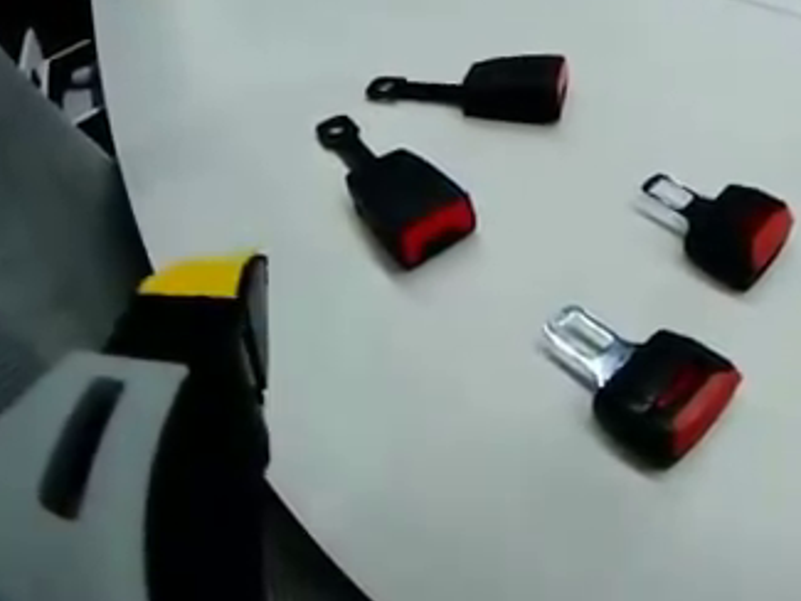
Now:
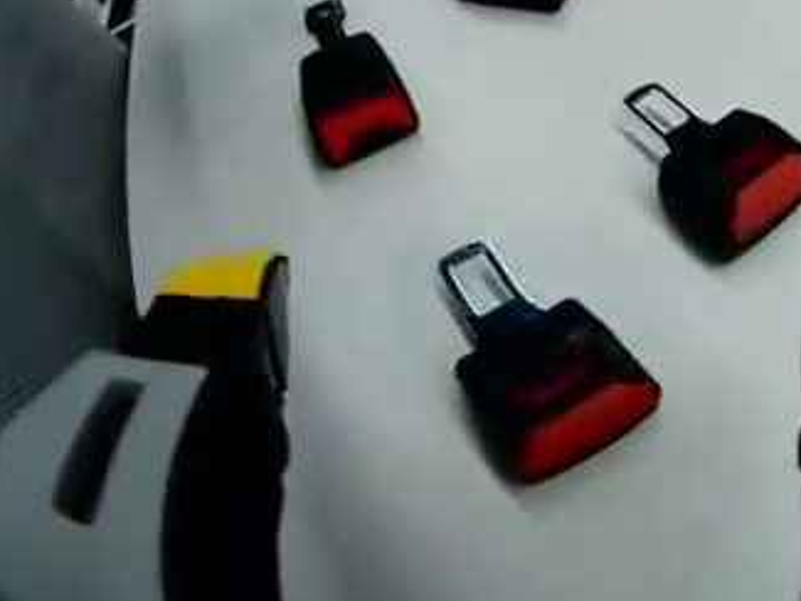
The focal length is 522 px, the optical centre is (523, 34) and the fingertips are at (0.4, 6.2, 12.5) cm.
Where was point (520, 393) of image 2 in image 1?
[652, 401]
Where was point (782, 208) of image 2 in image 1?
[775, 250]
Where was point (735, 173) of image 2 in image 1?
[746, 226]
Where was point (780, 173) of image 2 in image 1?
[775, 224]
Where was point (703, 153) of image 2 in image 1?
[716, 218]
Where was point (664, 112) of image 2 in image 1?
[672, 194]
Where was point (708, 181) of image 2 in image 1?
[729, 233]
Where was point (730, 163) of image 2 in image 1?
[739, 221]
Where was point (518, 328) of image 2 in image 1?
[629, 359]
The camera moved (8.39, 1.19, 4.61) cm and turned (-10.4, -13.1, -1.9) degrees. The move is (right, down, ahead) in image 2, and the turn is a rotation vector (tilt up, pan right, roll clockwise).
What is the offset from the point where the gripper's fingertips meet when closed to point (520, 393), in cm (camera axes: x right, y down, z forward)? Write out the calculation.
Same point in image 1: (652, 401)
Lens distortion: too large to triangulate
Depth by eye ≈ 11.9 cm
Right of the camera ≈ -0.1 cm
Down from the camera ≈ 9.9 cm
From the fingertips = (right, down, depth) − fingertips = (-0.1, 9.9, 11.9) − (0.4, 6.2, 12.5) = (-0.5, 3.7, -0.6) cm
Between the fingers? no
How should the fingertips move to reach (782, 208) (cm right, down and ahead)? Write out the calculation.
Same point in image 1: (775, 250)
Lens distortion: too large to triangulate
Depth by eye ≈ 16.4 cm
Right of the camera ≈ 9.3 cm
Down from the camera ≈ 6.3 cm
From the fingertips = (right, down, depth) − fingertips = (9.3, 6.3, 16.4) − (0.4, 6.2, 12.5) = (8.9, 0.1, 3.9) cm
Between the fingers? no
